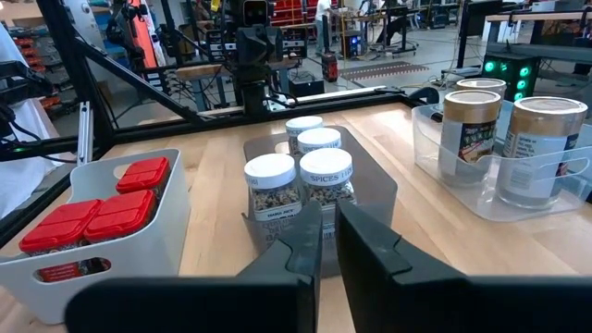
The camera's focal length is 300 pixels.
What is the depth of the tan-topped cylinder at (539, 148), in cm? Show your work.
True size ≈ 12.2 cm
Endpoints: (524, 206), (553, 97)
Size in pixels = √((553 − 524)² + (206 − 97)²) = 113 px
Distance from the camera = focal length × true size ÷ size in pixels = 300 × 12.2 ÷ 113 = 32.4 cm
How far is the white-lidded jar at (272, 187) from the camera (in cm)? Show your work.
True size ≈ 5.8 cm
Endpoints: (267, 155), (278, 218)
Size in pixels = √((278 − 267)² + (218 − 155)²) = 64 px
Distance from the camera = focal length × true size ÷ size in pixels = 300 × 5.8 ÷ 64 = 27.2 cm
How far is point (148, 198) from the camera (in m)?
0.300
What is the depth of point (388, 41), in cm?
429.6
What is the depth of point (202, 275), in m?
0.306
